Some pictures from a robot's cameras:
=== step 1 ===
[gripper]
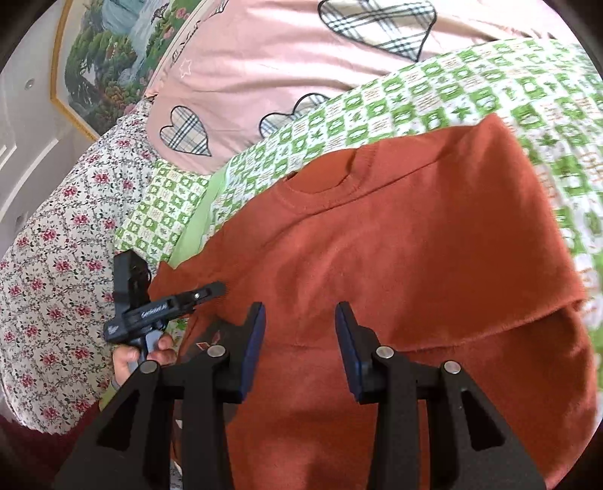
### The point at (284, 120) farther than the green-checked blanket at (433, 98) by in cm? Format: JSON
{"answer_cm": 24.6}

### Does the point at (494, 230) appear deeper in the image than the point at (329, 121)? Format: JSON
{"answer": false}

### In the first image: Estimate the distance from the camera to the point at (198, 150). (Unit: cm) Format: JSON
{"answer_cm": 62.3}

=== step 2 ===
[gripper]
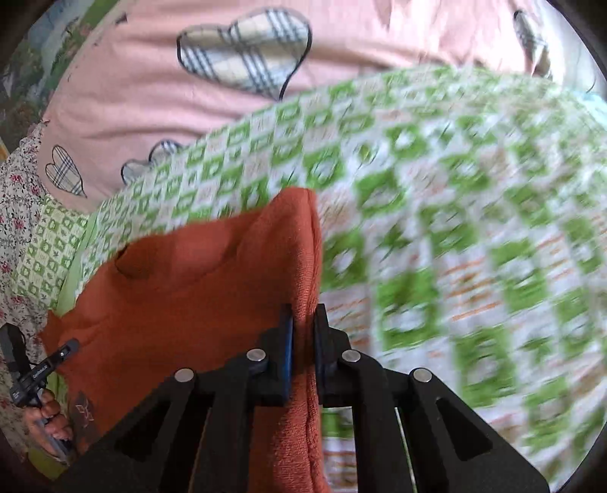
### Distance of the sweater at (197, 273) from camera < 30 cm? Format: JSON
{"answer": true}

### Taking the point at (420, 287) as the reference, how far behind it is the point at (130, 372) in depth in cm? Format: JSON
{"answer_cm": 2.8}

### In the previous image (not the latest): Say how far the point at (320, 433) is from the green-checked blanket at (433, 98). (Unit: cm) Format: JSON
{"answer_cm": 39.8}

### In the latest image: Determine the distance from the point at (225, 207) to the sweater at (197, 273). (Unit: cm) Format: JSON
{"answer_cm": 9.1}

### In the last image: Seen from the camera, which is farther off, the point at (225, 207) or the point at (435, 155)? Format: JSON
{"answer": "point at (225, 207)"}

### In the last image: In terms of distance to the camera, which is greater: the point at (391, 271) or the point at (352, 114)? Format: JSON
{"answer": "point at (352, 114)"}

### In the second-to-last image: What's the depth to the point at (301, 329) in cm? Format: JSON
{"answer_cm": 20.8}

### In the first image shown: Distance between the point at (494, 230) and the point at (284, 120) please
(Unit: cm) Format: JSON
{"answer_cm": 48.3}

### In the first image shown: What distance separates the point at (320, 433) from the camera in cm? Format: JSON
{"answer_cm": 13.3}

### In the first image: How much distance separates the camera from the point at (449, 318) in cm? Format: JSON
{"answer_cm": 12.5}

